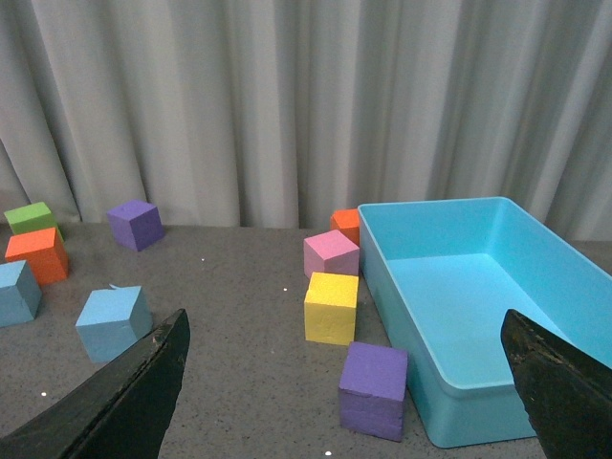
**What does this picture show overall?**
Colorful cubes and an open-topped bin sit on a dark speckled surface in front of a grey curtain, with two dark gripper fingers in the foreground.

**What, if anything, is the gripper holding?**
Nothing

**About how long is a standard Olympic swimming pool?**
A standard Olympic swimming pool is 50 metres long.

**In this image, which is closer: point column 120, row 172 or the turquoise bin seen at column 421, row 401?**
the turquoise bin seen at column 421, row 401

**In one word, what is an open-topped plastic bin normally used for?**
Storage

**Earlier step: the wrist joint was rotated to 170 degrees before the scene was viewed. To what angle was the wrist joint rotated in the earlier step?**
170 degrees

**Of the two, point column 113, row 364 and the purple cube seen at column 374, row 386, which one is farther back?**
the purple cube seen at column 374, row 386

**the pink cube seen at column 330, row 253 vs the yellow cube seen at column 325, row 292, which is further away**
the pink cube

